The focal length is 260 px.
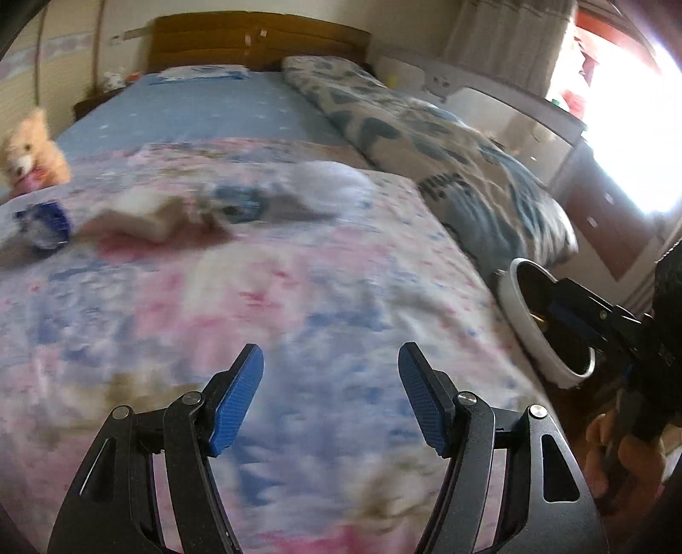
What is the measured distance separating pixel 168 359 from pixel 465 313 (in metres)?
0.258

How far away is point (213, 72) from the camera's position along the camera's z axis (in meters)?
1.212

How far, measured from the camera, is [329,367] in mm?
173

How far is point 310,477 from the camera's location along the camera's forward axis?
0.120 metres

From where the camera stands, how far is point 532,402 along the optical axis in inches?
6.83

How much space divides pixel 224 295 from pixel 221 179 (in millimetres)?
181

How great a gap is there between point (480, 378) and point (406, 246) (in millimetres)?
162

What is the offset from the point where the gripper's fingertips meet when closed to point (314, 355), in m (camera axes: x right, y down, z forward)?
(-0.009, 0.017, 0.046)

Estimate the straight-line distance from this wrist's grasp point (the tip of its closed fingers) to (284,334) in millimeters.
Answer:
59

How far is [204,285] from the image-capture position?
0.192 meters

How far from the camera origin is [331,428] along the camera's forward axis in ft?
0.473

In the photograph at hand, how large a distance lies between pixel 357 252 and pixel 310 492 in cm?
20.9

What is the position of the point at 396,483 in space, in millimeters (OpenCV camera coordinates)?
(43, 127, 123)

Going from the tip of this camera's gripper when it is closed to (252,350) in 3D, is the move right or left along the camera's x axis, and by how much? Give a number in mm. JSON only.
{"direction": "left", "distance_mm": 33}

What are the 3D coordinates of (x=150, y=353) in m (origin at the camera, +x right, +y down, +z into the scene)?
(-0.121, 0.050, 0.144)

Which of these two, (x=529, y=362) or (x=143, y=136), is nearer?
(x=529, y=362)

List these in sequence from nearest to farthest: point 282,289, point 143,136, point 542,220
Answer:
point 282,289, point 542,220, point 143,136

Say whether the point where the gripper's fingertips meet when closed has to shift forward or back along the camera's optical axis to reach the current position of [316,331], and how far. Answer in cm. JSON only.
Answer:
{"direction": "forward", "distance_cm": 5.9}

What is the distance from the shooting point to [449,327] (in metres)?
0.218

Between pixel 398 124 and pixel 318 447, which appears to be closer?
pixel 318 447

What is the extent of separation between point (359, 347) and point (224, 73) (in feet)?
6.166

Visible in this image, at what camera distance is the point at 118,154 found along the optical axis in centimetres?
41.8

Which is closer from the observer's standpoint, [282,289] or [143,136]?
[282,289]

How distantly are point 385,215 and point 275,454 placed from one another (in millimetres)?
280

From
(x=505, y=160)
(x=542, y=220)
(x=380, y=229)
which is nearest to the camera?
(x=380, y=229)

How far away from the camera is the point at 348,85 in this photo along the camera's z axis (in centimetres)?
111.5

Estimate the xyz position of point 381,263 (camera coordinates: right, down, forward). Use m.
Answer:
(0.052, -0.016, 0.254)
